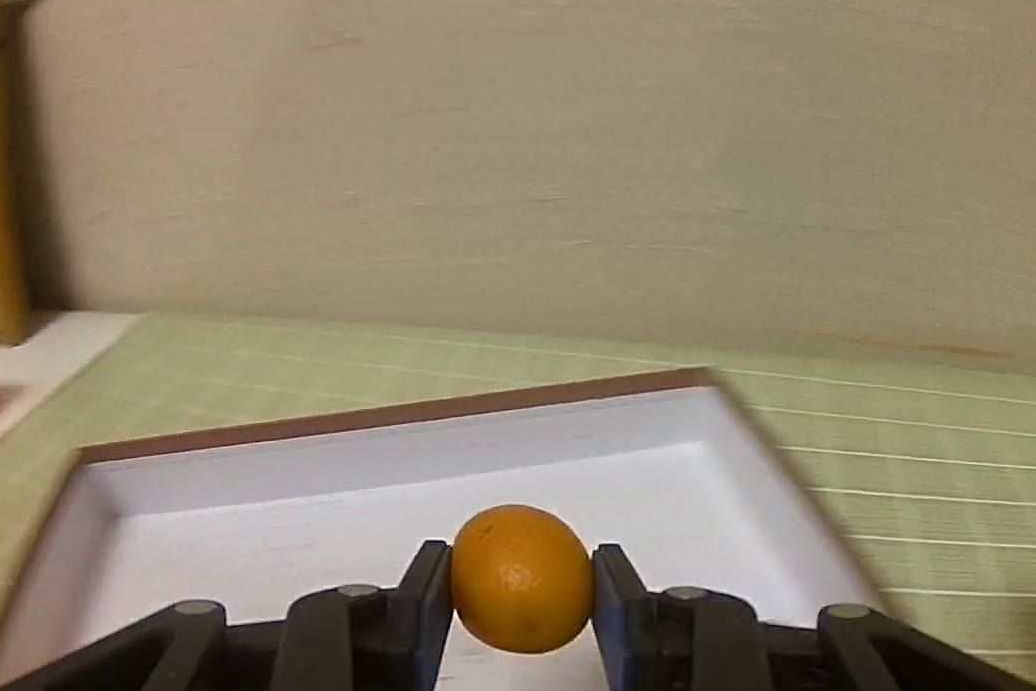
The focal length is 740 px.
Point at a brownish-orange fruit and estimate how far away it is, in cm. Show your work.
Pixel: (518, 569)
Edge pixels: (521, 505), (521, 652)
Apparent span = 652 - 505 = 147 px
Real span ~ 2.9 cm
Depth = focal length * real span / apparent span = 740 * 2.9 / 147 = 14.6 cm
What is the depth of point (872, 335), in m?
0.469
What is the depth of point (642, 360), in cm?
46.3
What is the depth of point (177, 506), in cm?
34.5
